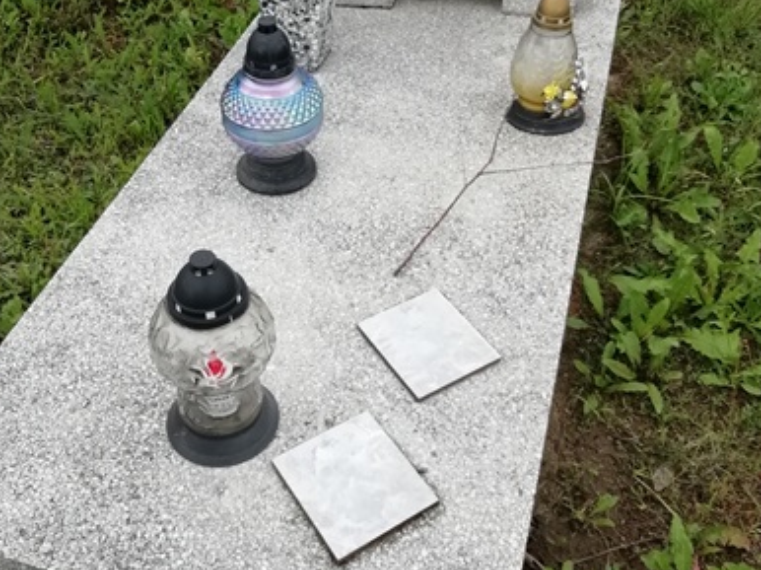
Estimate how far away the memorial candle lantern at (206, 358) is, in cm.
116.4
